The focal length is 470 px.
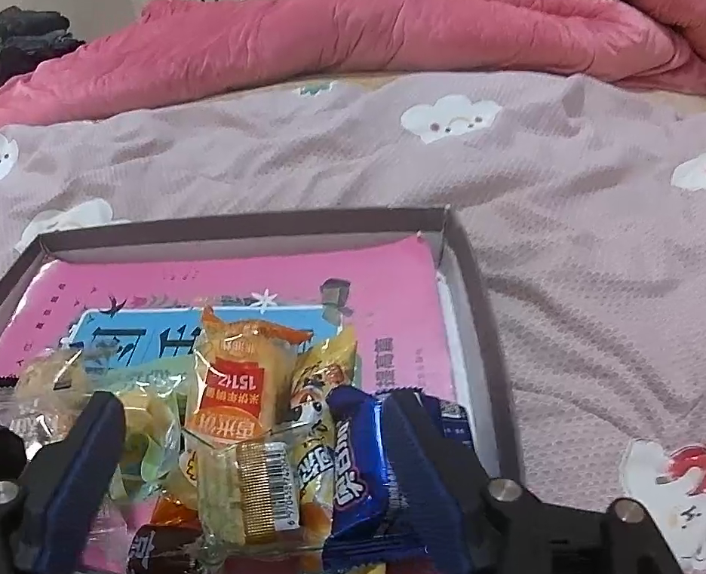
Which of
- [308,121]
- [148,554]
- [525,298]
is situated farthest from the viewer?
[308,121]

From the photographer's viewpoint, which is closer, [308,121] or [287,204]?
[287,204]

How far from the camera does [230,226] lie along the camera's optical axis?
11.69 inches

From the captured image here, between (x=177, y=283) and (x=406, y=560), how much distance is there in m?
0.22

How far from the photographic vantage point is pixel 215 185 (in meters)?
0.38

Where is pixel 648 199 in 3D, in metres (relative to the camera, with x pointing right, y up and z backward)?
(0.236, 0.064, -0.305)

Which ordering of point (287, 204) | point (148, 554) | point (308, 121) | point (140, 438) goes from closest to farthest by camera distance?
point (148, 554) → point (140, 438) → point (287, 204) → point (308, 121)

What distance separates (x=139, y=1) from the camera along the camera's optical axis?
268.3 cm

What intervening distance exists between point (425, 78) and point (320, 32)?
248mm

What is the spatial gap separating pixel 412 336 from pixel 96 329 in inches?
7.53

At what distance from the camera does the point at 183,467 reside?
6.27 inches

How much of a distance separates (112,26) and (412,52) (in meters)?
2.89

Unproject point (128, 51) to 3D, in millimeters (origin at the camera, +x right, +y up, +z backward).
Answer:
(-373, 415, -661)

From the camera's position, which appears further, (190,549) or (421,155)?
(421,155)

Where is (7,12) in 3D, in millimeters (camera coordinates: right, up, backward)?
(-1599, 1368, -1480)

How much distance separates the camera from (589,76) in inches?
24.07

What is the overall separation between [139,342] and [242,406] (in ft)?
0.36

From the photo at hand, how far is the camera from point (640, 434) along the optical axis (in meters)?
0.19

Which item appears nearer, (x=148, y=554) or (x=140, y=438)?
(x=148, y=554)

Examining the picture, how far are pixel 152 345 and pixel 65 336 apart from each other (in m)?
0.07

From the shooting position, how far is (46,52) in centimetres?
153.7

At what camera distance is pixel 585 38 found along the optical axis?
59.0 cm

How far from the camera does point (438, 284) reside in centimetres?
26.9
